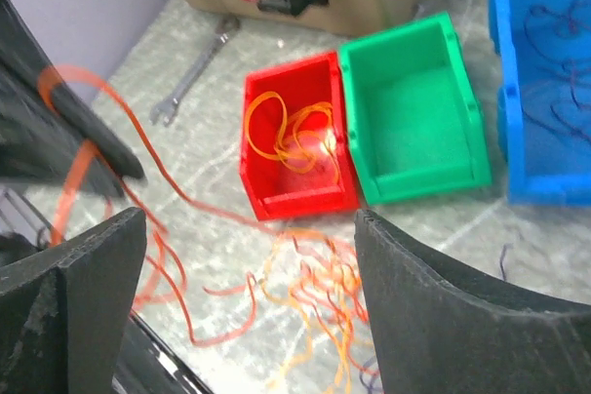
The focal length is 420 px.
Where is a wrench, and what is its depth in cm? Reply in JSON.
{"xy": [166, 108], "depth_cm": 69.5}
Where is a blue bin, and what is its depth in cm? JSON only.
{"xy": [588, 159], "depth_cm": 39.5}
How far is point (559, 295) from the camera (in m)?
0.36
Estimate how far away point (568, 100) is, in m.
0.42
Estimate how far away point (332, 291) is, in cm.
44.9
